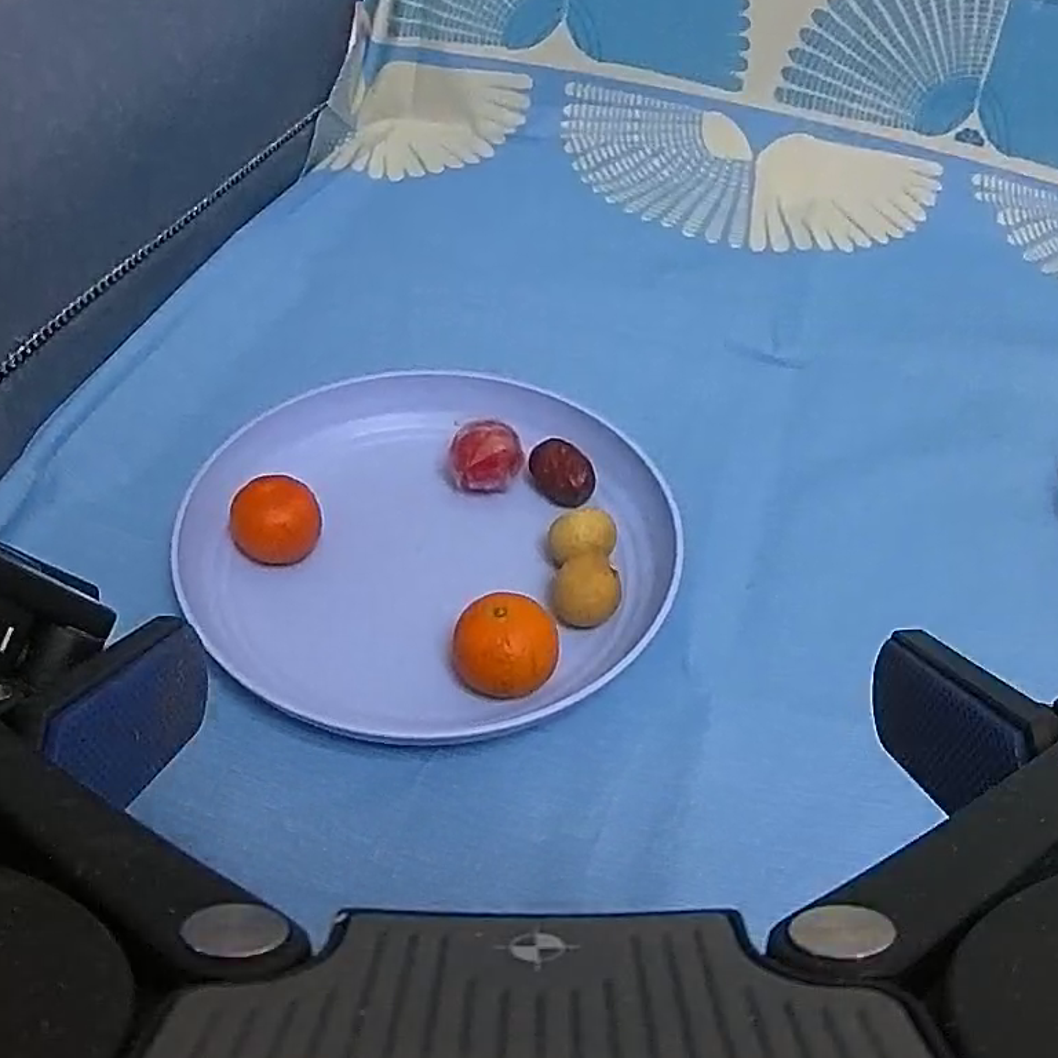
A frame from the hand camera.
**Question:** Can I get the width of the plate (millimeters)?
**Answer:** 198

